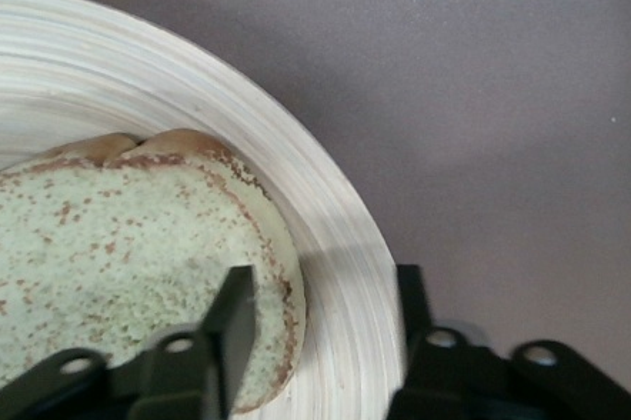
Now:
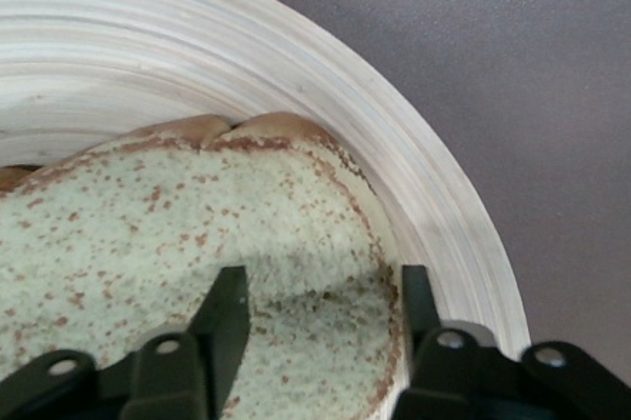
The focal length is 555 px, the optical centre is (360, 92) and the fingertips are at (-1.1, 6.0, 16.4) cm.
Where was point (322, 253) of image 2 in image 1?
[219, 255]
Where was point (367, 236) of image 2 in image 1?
[258, 239]
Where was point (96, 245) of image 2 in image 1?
[13, 256]
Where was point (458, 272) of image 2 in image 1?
[349, 266]
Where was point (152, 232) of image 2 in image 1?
[64, 242]
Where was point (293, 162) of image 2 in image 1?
[187, 175]
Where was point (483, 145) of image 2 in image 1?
[385, 147]
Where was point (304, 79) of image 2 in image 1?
[199, 99]
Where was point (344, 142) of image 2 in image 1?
[239, 153]
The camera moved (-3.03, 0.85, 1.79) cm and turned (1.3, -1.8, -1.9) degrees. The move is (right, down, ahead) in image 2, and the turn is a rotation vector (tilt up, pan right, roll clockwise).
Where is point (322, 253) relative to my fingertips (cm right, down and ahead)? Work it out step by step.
In image 1: (219, 255)
Lens distortion: small
Without the rotation = (219, 255) rotated by (-1.3, 1.8, 1.9) degrees = (231, 263)
Shift in x = 231 - 322 = -91 px
Pixels from centre = 231 - 360 = -129 px
Depth = (focal length × move right - pixels from centre × move ahead) / shift = (555 × (-3.03) - (-129) × 1.79) / (-91) = (-1681.65 - (-230.91)) / (-91) = -1450.74 / (-91) = 15.9 cm
Right of the camera = (x - centre x) × depth / focal length = (322 - 360) × 15.9 / 555 = -1.1 cm
Down from the camera = (y - centre y) × depth / focal length = (253 - 92) × 15.9 / 555 = 4.6 cm
From the fingertips = (right, down, depth) - fingertips = (-1.1, 4.6, 15.9) - (-1.1, 6.0, 16.4) = (0.0, -1.4, -0.5) cm
Between the fingers? maybe
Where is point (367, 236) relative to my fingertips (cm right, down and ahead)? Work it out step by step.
In image 1: (258, 239)
Lens distortion: small
Without the rotation = (258, 239) rotated by (-1.3, 1.8, 1.9) degrees = (270, 249)
Shift in x = 270 - 367 = -97 px
Pixels from centre = 270 - 360 = -90 px
Depth = (focal length × move right - pixels from centre × move ahead) / shift = (555 × (-3.03) - (-90) × 1.79) / (-97) = (-1681.65 - (-161.1)) / (-97) = -1520.55 / (-97) = 15.7 cm
Right of the camera = (x - centre x) × depth / focal length = (367 - 360) × 15.7 / 555 = 0.2 cm
Down from the camera = (y - centre y) × depth / focal length = (236 - 92) × 15.7 / 555 = 4.1 cm
From the fingertips = (right, down, depth) - fingertips = (0.2, 4.1, 15.7) - (-1.1, 6.0, 16.4) = (1.3, -1.9, -0.7) cm
Between the fingers? no
